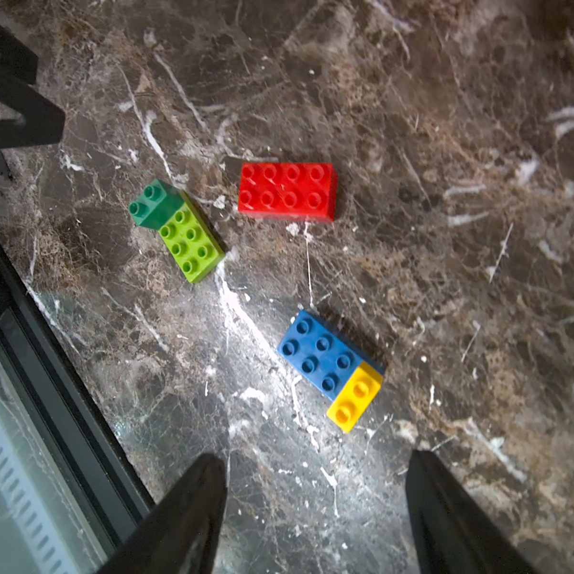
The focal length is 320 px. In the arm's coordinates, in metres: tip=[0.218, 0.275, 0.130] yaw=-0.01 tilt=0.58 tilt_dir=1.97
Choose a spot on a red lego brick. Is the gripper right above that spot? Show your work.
Red lego brick: at (283, 190)
Spot straight below the gripper: (356, 397)
Error right in the image ≈ -0.050 m
Error up in the image ≈ 0.118 m
Image right, in the arm's axes = (cos(yaw), sin(yaw)) = (cos(-0.01), sin(-0.01)) = (1.000, -0.010)
Image up, in the arm's axes = (-sin(yaw), cos(yaw)) = (0.010, 1.000)
Move = error right × image right + error up × image up = -0.050 × (1.000, -0.010) + 0.118 × (0.010, 1.000) = (-0.049, 0.118) m
New position = tip + move = (0.218, 0.275) + (-0.049, 0.118) = (0.169, 0.393) m
Length of the move = √((-0.049)² + 0.118²) = 0.128 m
Lined up (within 0.02 m)? 0.128 ≥ 0.02, so no
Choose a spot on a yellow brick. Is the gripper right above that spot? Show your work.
Yellow brick: at (363, 385)
Spot straight below the gripper: (356, 397)
Error right in the image ≈ 0.004 m
Error up in the image ≈ 0.006 m
Image right, in the arm's axes = (cos(yaw), sin(yaw)) = (cos(-0.01), sin(-0.01)) = (1.000, -0.010)
Image up, in the arm's axes = (-sin(yaw), cos(yaw)) = (0.010, 1.000)
Move = error right × image right + error up × image up = 0.004 × (1.000, -0.010) + 0.006 × (0.010, 1.000) = (0.004, 0.006) m
New position = tip + move = (0.218, 0.275) + (0.004, 0.006) = (0.222, 0.281) m
Length of the move = √(0.004² + 0.006²) = 0.007 m
Lined up (within 0.02 m)? 0.007 < 0.02, so yes
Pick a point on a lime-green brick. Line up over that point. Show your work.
Lime-green brick: at (188, 237)
Spot straight below the gripper: (356, 397)
Error right in the image ≈ -0.128 m
Error up in the image ≈ 0.093 m
Image right, in the arm's axes = (cos(yaw), sin(yaw)) = (cos(-0.01), sin(-0.01)) = (1.000, -0.010)
Image up, in the arm's axes = (-sin(yaw), cos(yaw)) = (0.010, 1.000)
Move = error right × image right + error up × image up = -0.128 × (1.000, -0.010) + 0.093 × (0.010, 1.000) = (-0.127, 0.094) m
New position = tip + move = (0.218, 0.275) + (-0.127, 0.094) = (0.091, 0.369) m
Length of the move = √((-0.127)² + 0.094²) = 0.158 m
Lined up to begin with (within 0.02 m)? 0.158 ≥ 0.02, so no
